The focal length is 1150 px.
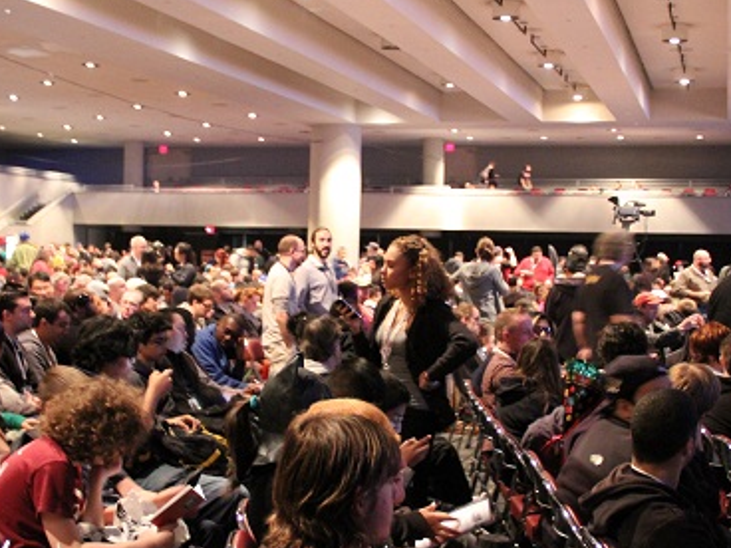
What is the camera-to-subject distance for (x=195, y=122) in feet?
84.1

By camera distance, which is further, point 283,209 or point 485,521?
point 283,209

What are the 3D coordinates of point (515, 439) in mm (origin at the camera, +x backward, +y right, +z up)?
(-5377, 704, -780)

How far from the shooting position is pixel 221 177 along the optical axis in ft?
111

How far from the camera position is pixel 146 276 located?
11.8m

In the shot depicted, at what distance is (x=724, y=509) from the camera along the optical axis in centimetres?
480

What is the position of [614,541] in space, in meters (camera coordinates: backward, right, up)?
(-3.25, 0.71, -0.76)

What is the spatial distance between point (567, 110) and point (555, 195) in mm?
5194

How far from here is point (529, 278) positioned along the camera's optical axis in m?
17.4

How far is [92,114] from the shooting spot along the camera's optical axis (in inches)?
999

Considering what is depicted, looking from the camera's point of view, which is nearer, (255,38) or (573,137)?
(255,38)

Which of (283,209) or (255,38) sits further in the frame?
(283,209)

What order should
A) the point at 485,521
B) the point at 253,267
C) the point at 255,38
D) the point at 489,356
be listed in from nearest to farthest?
the point at 485,521 → the point at 489,356 → the point at 255,38 → the point at 253,267

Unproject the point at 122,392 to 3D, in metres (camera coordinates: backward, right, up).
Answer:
(-3.79, -0.81, -0.39)

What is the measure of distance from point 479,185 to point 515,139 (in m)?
1.41

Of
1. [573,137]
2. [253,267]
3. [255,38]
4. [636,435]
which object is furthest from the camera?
[573,137]

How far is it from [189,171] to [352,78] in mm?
17472

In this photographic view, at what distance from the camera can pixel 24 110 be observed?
24845mm

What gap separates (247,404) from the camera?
14.3ft

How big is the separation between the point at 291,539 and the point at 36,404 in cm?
404

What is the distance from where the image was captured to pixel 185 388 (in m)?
6.86

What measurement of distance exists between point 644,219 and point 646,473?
2249cm

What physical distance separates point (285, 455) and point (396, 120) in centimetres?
1972
